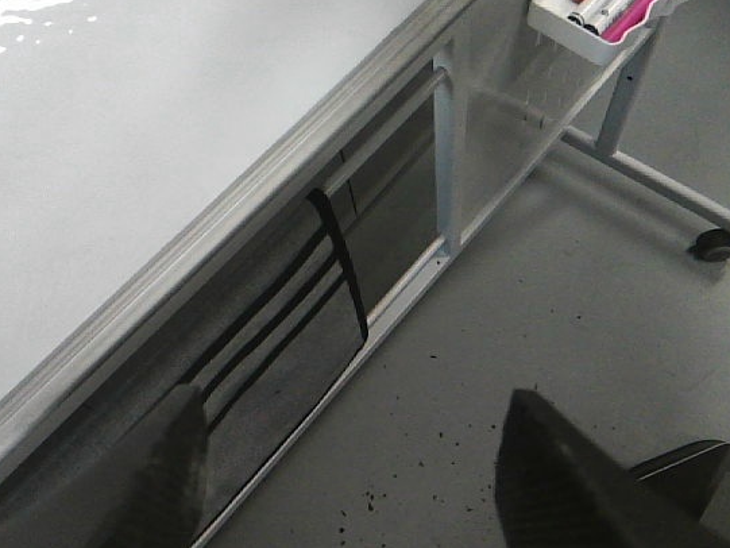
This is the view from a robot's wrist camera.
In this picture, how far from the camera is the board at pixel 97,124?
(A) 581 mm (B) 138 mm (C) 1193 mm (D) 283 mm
D
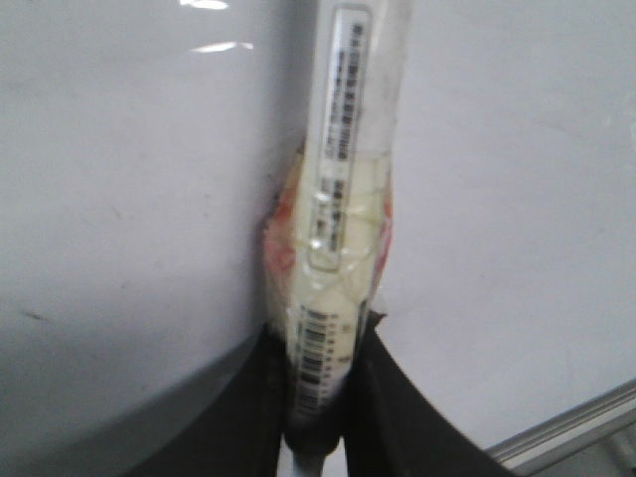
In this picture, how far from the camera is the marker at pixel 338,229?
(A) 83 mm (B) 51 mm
A
